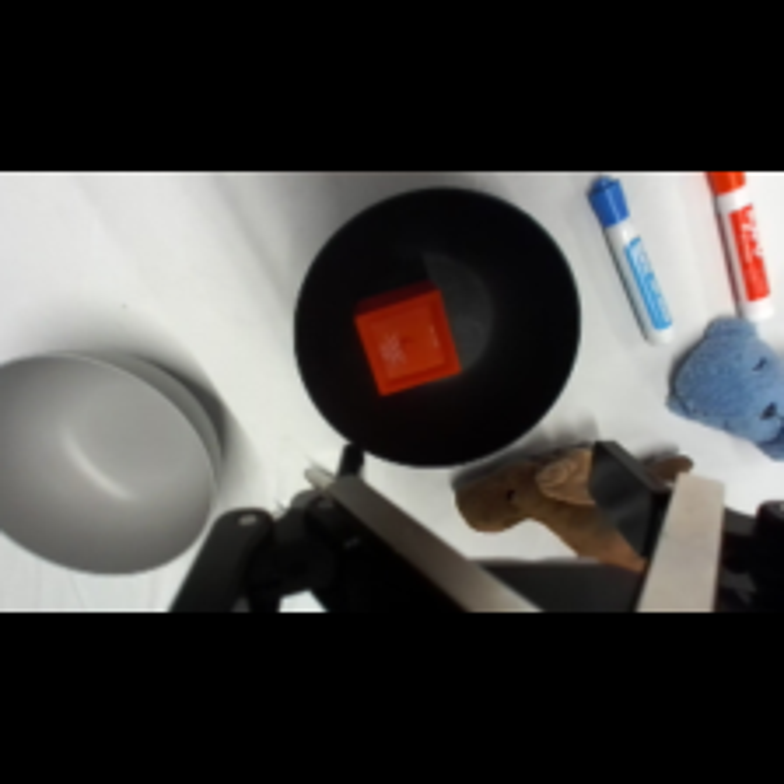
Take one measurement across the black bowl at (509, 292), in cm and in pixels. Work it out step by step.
True span ≈ 17.2 cm
Edge pixels: (337, 428), (538, 228)
Span in the image = √((538 - 337)² + (428 - 228)²) = 284 px
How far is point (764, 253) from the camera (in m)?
0.29
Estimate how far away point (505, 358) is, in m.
0.31
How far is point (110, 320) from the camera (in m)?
0.31
